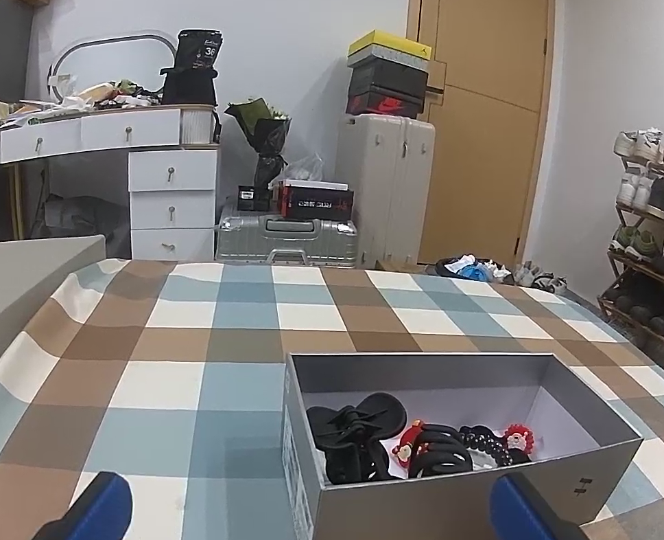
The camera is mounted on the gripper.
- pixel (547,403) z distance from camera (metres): 0.25
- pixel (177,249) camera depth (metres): 1.56
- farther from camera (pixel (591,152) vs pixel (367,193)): pixel (591,152)
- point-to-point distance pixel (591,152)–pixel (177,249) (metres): 2.07
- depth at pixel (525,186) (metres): 2.26
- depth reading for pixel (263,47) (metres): 1.79
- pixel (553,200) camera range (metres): 2.21
